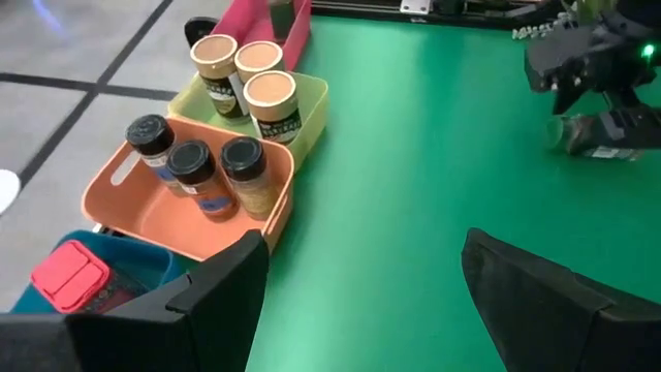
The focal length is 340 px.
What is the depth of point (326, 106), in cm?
46.3
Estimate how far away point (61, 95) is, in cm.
186.5
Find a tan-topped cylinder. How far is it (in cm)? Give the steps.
Position in the image: (270, 91)
Edges: (249, 111), (298, 104)
Apparent span = √((298 - 249)² + (111 - 104)²) = 49 px
Actual span ≈ 5.4 cm
Depth = focal length × actual span / apparent span = 340 × 5.4 / 49 = 37.5 cm
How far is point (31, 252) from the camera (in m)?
1.35
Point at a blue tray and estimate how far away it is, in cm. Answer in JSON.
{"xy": [129, 254], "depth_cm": 36.6}
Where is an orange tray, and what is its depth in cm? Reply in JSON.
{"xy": [131, 205], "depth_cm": 40.2}
